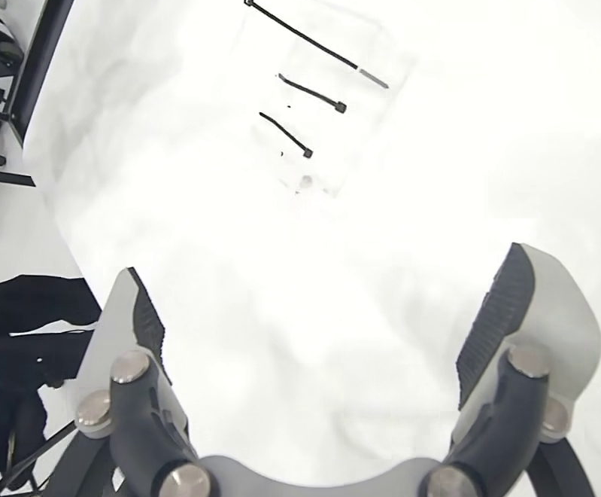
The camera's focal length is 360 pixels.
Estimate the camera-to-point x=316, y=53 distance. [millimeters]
238

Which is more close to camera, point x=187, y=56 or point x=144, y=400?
point x=144, y=400

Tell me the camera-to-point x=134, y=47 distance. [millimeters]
352

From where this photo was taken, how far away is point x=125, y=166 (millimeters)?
359

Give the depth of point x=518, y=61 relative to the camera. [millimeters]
169

